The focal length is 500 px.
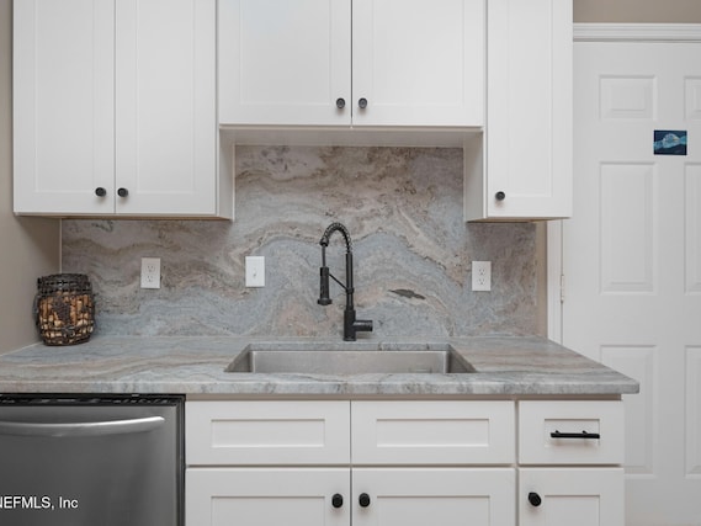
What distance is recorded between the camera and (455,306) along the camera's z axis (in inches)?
78.0

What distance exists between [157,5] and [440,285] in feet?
4.61

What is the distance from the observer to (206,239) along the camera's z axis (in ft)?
6.39

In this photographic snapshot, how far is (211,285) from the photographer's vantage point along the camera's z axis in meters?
1.95

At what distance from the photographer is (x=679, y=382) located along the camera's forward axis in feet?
6.78

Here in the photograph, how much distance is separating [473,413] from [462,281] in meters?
0.74

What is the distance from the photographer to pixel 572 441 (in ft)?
4.37

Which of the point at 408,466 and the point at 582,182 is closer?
the point at 408,466

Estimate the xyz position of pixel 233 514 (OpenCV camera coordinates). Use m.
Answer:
(-0.31, 0.66, 1.30)

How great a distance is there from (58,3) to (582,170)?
1992 mm

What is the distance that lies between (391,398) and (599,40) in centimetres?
171

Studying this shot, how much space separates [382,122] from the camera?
5.38 ft

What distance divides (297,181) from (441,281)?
693 mm

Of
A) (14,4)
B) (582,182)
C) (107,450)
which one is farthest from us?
(582,182)

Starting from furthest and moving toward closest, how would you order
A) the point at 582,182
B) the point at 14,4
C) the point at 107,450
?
the point at 582,182 > the point at 14,4 > the point at 107,450

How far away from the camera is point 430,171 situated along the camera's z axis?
1.97 meters

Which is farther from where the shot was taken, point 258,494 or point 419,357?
point 419,357

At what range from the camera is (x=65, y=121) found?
1596mm

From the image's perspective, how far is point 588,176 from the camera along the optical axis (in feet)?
6.69

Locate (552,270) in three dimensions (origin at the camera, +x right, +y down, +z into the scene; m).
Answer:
(0.82, 0.03, 2.04)

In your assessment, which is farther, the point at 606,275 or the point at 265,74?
the point at 606,275

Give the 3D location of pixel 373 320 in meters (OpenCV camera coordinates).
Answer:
(0.09, 0.23, 1.97)

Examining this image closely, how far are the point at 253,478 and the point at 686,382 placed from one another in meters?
1.80
